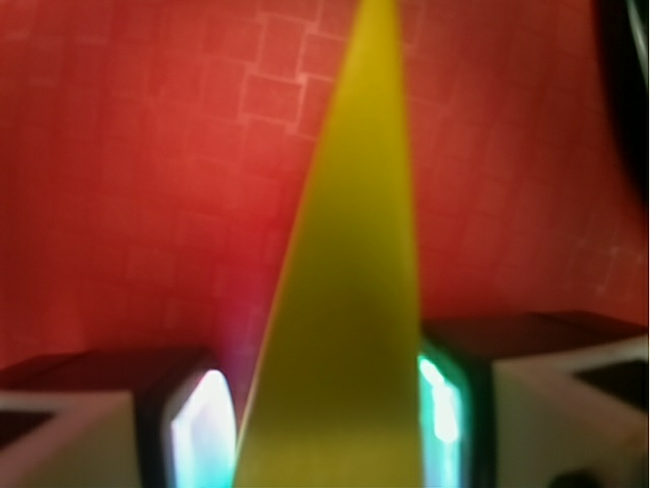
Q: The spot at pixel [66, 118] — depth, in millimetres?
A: ~62 millimetres
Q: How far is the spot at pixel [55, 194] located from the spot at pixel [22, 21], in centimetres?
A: ~3.5 centimetres
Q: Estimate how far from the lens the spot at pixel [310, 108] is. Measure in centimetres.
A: ~6.1 centimetres
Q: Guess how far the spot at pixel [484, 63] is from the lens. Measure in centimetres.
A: ~6.1 centimetres
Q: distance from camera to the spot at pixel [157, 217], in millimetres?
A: ~65 millimetres
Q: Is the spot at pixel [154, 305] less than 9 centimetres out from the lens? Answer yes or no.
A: Yes
